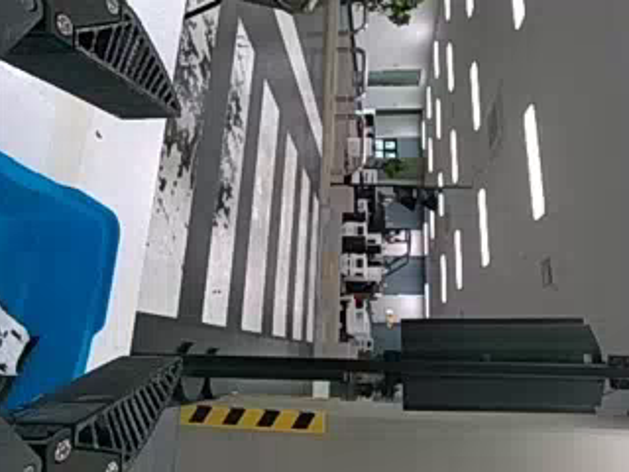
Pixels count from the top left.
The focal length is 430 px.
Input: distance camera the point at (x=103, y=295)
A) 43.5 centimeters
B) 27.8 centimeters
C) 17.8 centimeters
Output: A
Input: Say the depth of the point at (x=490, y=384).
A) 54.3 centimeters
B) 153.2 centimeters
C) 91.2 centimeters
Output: B
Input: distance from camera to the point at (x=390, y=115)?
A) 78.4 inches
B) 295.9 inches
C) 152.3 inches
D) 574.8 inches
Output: B
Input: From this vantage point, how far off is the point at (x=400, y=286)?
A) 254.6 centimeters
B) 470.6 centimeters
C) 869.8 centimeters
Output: C
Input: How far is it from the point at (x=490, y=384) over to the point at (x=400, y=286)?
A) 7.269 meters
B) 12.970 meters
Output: A
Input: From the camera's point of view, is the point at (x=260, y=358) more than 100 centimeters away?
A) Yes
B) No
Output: A
